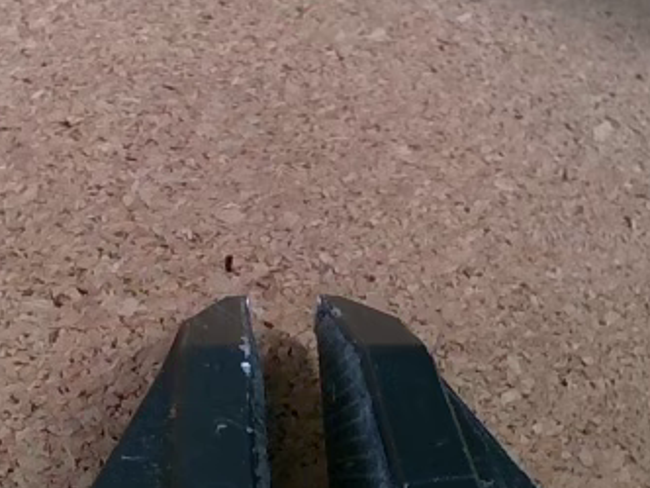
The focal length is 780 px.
The camera's distance to the point at column 582, row 294 comes out to 5.2 inches.
The camera is separated from the point at column 351, row 402 by 3.3 inches.
The point at column 613, row 285 has a depth from the camera of 5.3 inches.
Of the point at column 414, row 424 and the point at column 108, row 353, the one sitting further away is the point at column 108, row 353.
In camera coordinates, the point at column 26, row 249 has a depth of 4.2 inches.
